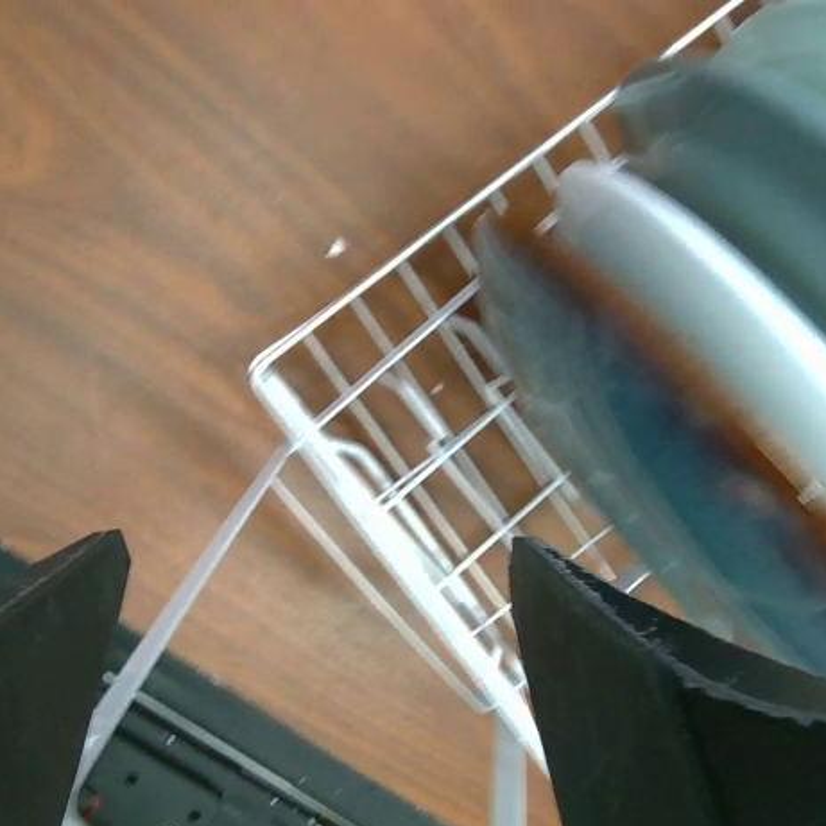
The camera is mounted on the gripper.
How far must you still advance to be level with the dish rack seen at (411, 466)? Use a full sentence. The approach depth from the fingertips to the dish rack is about 15.3 cm.
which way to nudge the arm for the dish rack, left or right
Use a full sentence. Relative to the end effector, the dish rack falls on the right.
